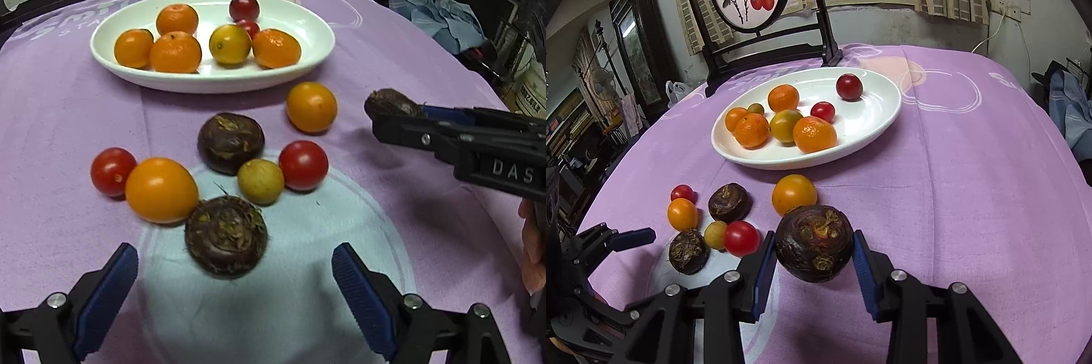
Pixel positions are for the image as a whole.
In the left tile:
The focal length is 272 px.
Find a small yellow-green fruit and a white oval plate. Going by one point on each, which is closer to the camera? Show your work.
Small yellow-green fruit: pixel (261, 181), depth ≈ 14.6 cm
White oval plate: pixel (318, 23), depth ≈ 26.9 cm
Compare the depths: 14.6 < 26.9
Closer: small yellow-green fruit
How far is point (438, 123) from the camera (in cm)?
10.9
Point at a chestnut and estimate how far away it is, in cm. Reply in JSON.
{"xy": [389, 101], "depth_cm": 14.4}
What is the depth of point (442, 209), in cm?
15.8
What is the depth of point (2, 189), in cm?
14.7
